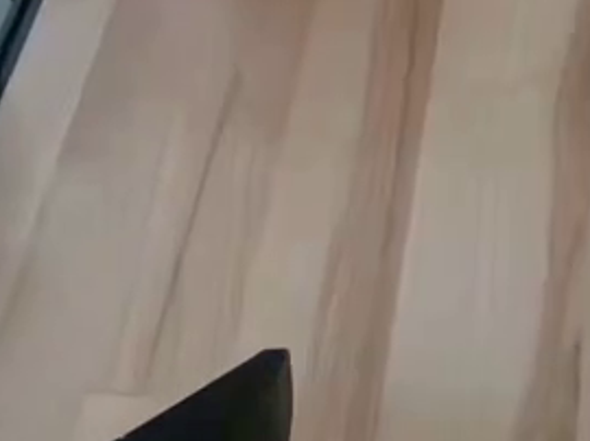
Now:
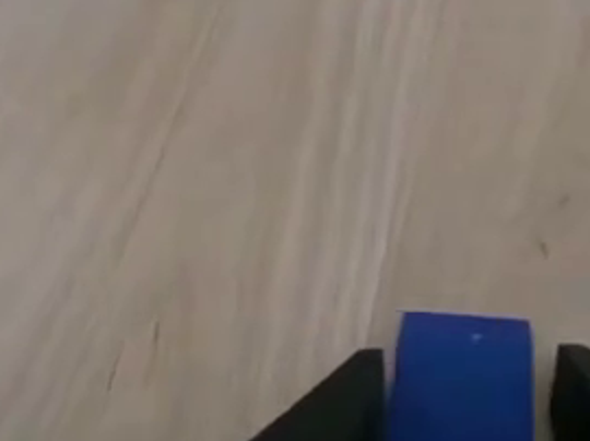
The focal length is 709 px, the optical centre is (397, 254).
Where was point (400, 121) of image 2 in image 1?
out of view
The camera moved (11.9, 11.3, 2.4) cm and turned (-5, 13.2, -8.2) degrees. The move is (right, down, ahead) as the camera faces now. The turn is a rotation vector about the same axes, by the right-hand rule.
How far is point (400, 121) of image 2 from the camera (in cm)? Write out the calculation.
In image 1: out of view, so can't triangulate
Depth by eye ≈ 10.3 cm
